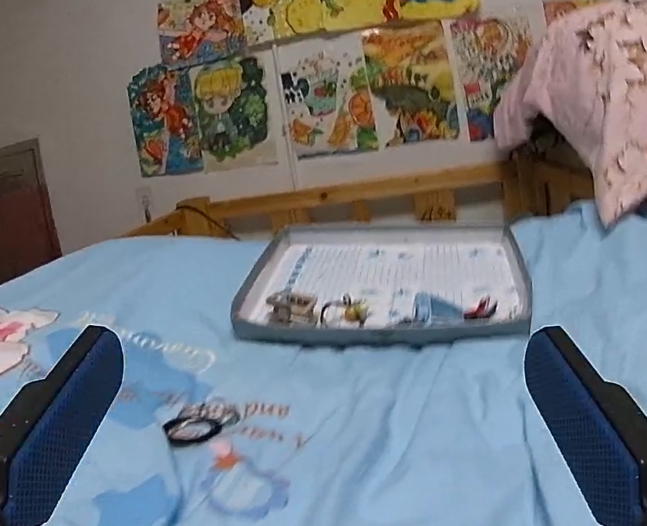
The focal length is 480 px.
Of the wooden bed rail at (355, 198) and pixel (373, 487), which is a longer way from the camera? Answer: The wooden bed rail at (355, 198).
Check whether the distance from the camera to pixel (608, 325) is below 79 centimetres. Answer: Yes.
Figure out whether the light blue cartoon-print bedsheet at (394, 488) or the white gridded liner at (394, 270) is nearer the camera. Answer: The light blue cartoon-print bedsheet.
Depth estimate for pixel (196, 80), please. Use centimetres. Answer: 146.3 centimetres.
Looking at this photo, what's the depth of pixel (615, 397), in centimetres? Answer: 7.6 centimetres.
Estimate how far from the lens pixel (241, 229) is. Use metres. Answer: 1.553 metres.
